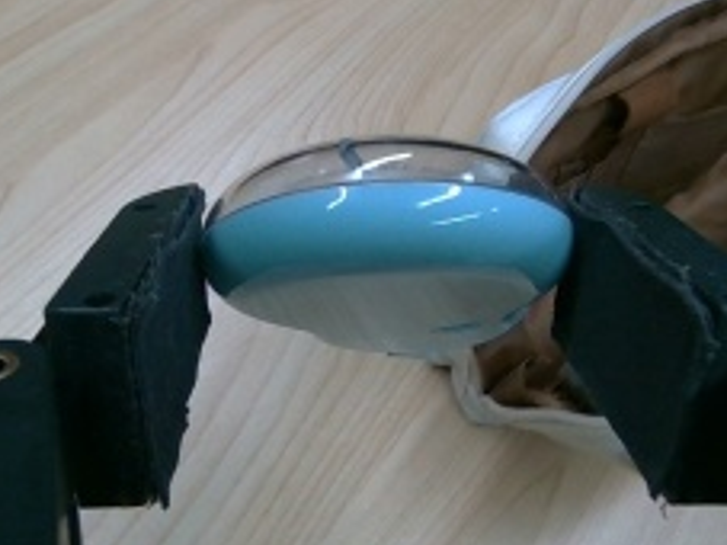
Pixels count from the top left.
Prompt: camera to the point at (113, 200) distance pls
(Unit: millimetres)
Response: 272 mm

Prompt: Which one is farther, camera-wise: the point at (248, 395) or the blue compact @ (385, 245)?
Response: The point at (248, 395)

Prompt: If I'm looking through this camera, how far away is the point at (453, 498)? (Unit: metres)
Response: 0.234 m

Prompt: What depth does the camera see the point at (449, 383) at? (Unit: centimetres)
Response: 25.5 cm

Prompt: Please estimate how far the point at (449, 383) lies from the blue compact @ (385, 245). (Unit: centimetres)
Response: 17.7 cm

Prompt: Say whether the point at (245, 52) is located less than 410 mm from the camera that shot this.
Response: Yep

